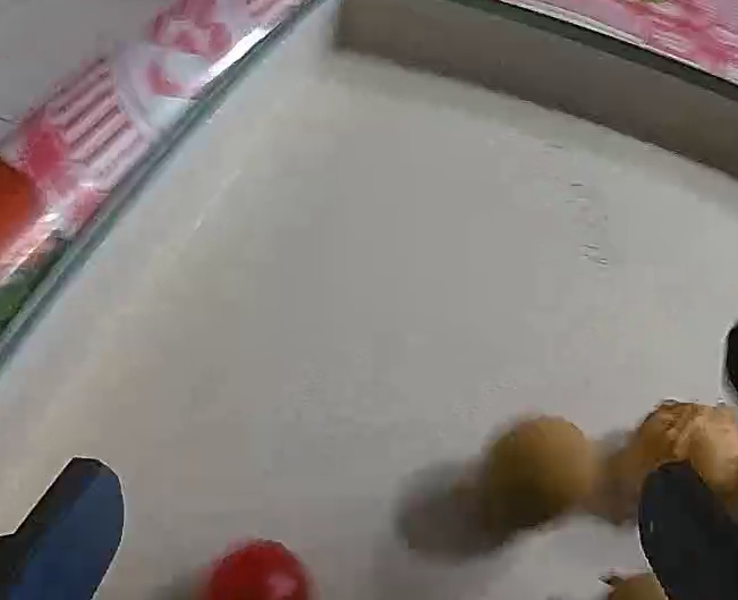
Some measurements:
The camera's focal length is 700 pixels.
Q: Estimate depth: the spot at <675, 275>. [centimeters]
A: 21.1cm
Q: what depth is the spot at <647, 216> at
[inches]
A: 8.9in
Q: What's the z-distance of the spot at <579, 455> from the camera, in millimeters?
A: 144mm
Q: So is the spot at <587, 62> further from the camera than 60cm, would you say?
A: no
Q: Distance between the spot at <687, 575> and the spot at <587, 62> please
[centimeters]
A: 20.7cm
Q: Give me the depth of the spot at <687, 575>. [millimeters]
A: 88mm
